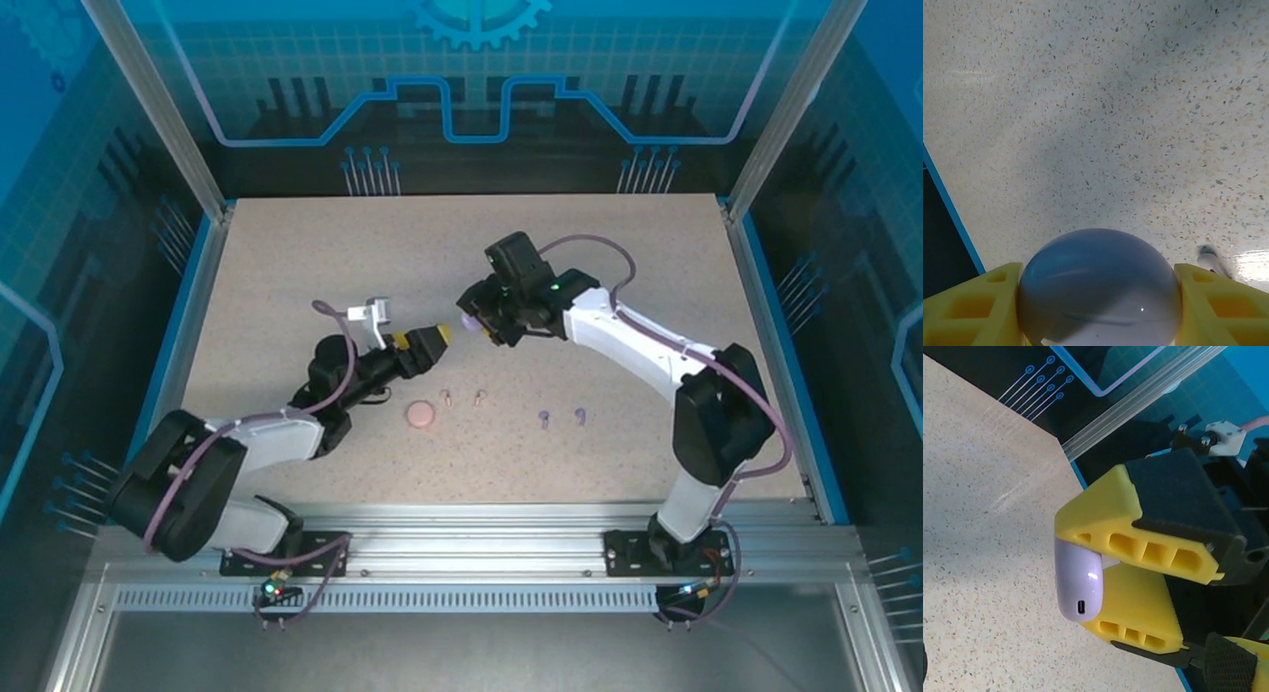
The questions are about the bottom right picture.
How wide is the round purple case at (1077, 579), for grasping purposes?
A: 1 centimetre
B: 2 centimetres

B: 2 centimetres

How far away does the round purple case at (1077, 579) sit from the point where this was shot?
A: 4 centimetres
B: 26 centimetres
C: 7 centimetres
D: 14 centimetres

D: 14 centimetres

